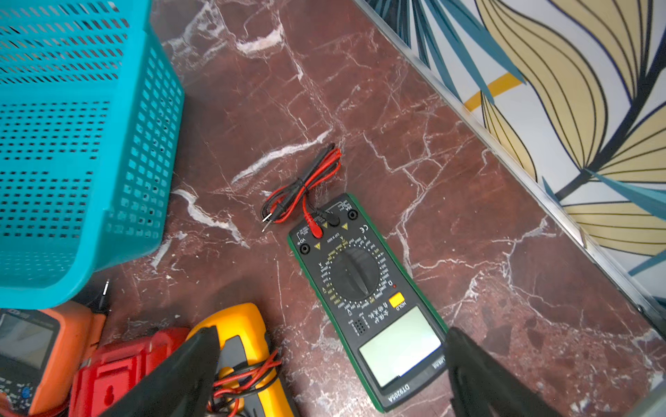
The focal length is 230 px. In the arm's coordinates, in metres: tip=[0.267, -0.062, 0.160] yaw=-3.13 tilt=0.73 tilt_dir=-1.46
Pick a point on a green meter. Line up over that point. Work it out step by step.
Green meter: at (392, 330)
Where the gripper would land: (340, 302)
Offset right in the image ≈ 0.046 m
Offset up in the image ≈ -0.022 m
Image right, in the arm's axes = (cos(yaw), sin(yaw)) = (cos(-3.13), sin(-3.13)) = (-1.000, -0.012)
Image up, in the arm's axes = (-sin(yaw), cos(yaw)) = (0.012, -1.000)
Move = offset right × image right + offset up × image up = 0.046 × (-1.000, -0.012) + (-0.022) × (0.012, -1.000) = (-0.046, 0.021) m
Goal = tip + move = (0.267, -0.062) + (-0.046, 0.021) = (0.221, -0.041) m
Length of the move = √((-0.046)² + 0.021²) = 0.051 m
Lined up before the move (within 0.02 m)? 0.051 ≥ 0.02, so no
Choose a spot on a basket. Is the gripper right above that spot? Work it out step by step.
Basket: at (91, 90)
Where the gripper would land: (340, 302)
Offset right in the image ≈ -0.323 m
Offset up in the image ≈ 0.236 m
Image right, in the arm's axes = (cos(yaw), sin(yaw)) = (cos(-3.13), sin(-3.13)) = (-1.000, -0.012)
Image up, in the arm's axes = (-sin(yaw), cos(yaw)) = (0.012, -1.000)
Move = offset right × image right + offset up × image up = -0.323 × (-1.000, -0.012) + 0.236 × (0.012, -1.000) = (0.326, -0.232) m
Goal = tip + move = (0.267, -0.062) + (0.326, -0.232) = (0.593, -0.294) m
Length of the move = √(0.326² + (-0.232)²) = 0.400 m
Lined up (within 0.02 m)? 0.400 ≥ 0.02, so no
